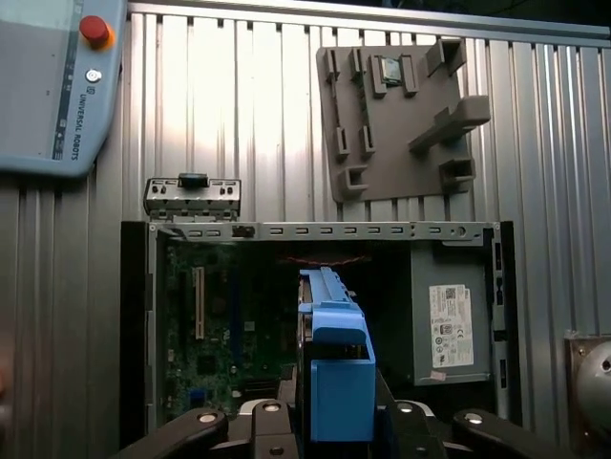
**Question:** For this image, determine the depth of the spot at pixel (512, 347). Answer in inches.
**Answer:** 14.1 inches

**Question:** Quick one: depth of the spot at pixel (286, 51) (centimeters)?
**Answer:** 51.9 centimeters

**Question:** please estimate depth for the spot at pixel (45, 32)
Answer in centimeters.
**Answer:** 44.4 centimeters

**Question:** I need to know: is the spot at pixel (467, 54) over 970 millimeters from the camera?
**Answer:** No

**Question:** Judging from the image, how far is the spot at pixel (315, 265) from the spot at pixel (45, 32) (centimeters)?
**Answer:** 42.7 centimeters

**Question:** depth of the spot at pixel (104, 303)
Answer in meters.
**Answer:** 0.463 meters

